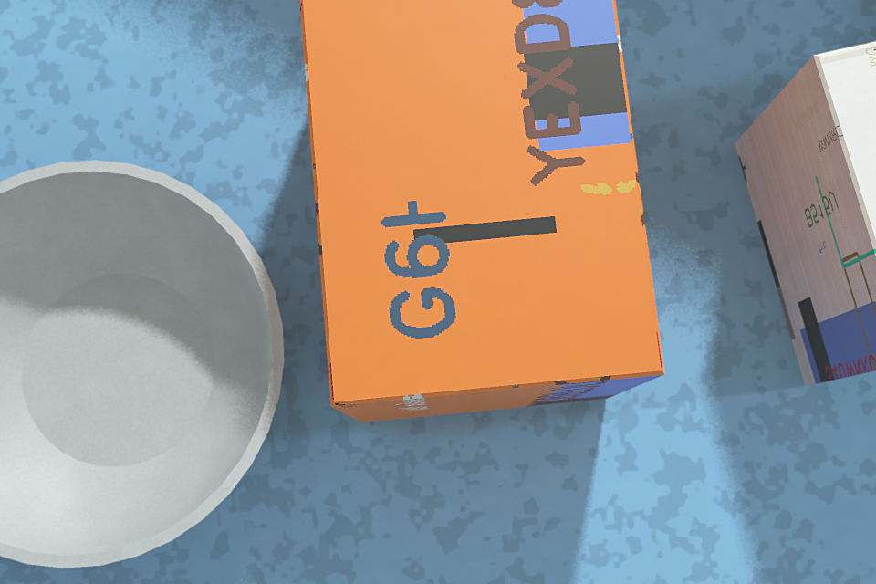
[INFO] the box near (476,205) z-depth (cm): 22
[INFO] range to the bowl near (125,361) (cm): 29
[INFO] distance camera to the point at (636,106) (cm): 31
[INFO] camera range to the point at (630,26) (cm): 31
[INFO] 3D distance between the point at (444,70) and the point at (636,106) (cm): 10
